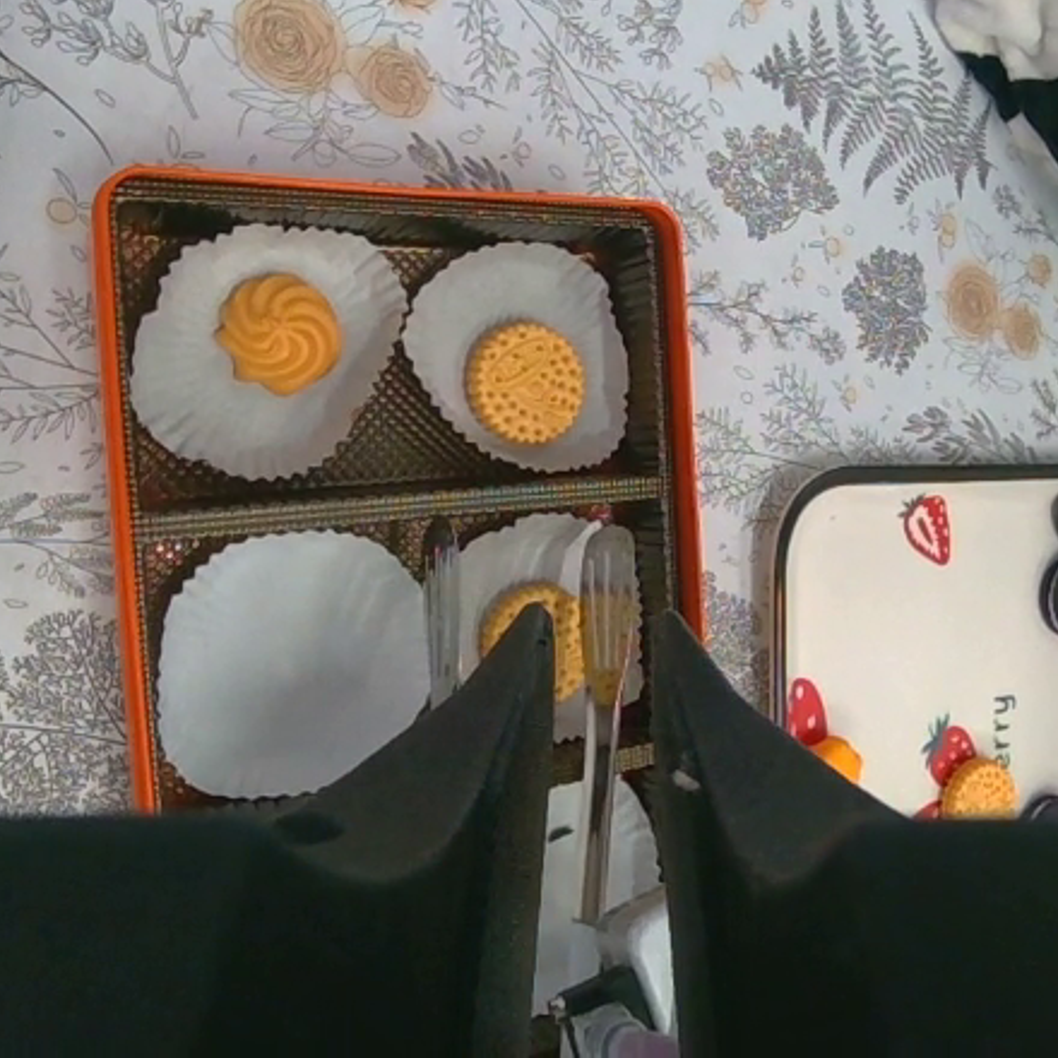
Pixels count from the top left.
**Question:** Is the strip of image to the left of the orange swirl cookie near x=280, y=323 wider than the strip to its right? Return JSON.
**Answer:** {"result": "no"}

**Question:** If this photo were rotated a quarter turn clockwise, which part would the orange swirl cookie end up in, top or bottom? Return JSON.
**Answer:** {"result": "top"}

